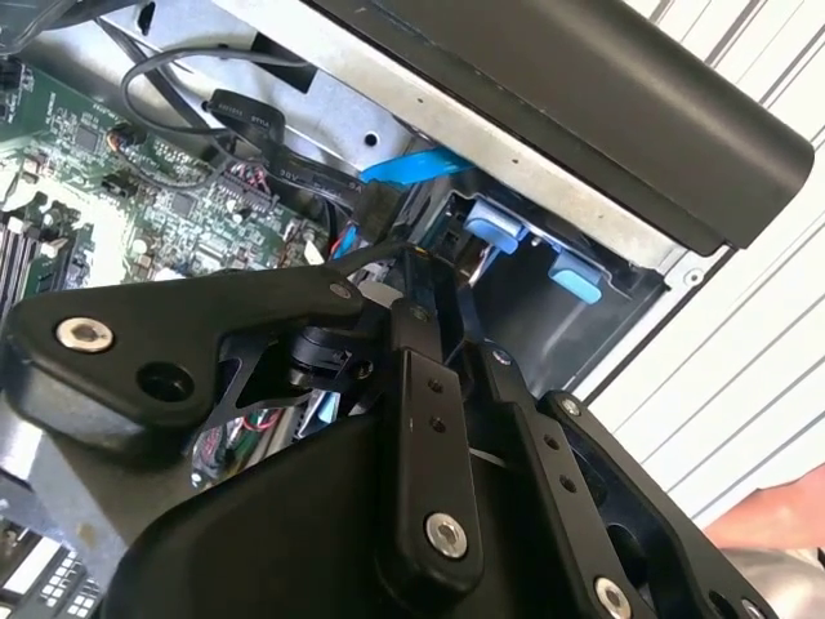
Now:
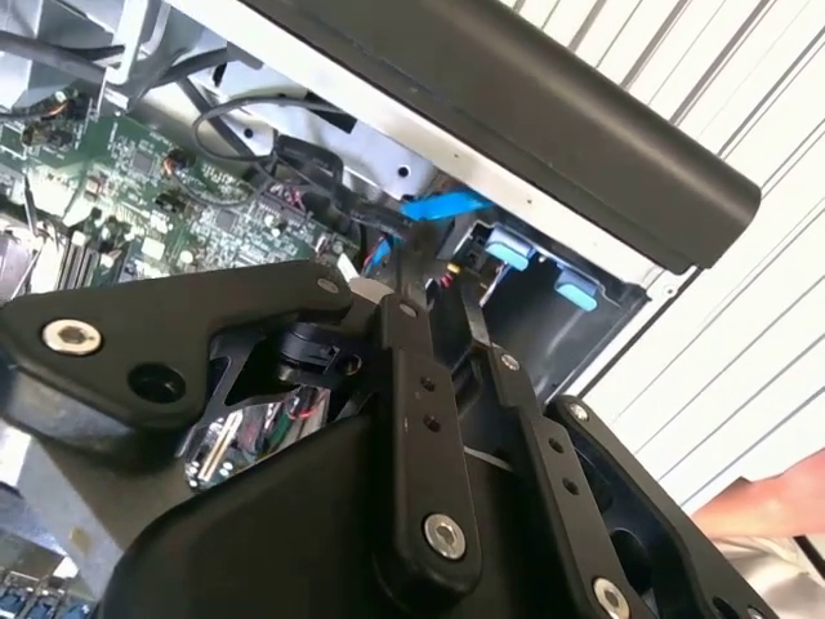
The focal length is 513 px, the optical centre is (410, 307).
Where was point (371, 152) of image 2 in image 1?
[333, 117]
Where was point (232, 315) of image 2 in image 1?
on the gripper
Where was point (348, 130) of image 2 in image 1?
[304, 90]
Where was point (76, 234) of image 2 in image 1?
[13, 220]
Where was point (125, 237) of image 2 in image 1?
[73, 225]
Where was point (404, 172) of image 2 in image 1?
[371, 140]
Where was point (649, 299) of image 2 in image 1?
[667, 288]
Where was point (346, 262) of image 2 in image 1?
[312, 250]
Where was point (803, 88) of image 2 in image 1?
out of view
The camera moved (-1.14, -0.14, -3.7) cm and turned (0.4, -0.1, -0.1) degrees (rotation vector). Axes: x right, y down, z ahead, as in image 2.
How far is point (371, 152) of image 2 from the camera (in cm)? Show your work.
Match in image 1: (333, 117)
Lens distortion: small
With the camera's turn undone = (333, 117) rotated by (-0.4, 0.1, 0.1) degrees = (334, 121)
Parallax in x = 334 - 371 = -37 px
Pixels from centre = 334 - 410 = -76 px
Depth = (focal length * move right - pixels from centre * move ahead) / parallax = (513 * (-1.14) - (-76) * (-3.7)) / (-37) = (-584.82 - 281.2) / (-37) = -866.02 / (-37) = 23.4 cm
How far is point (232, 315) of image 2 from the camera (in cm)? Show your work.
Match in image 1: it moves with the camera, so can't triangulate
Depth: about 8.7 cm
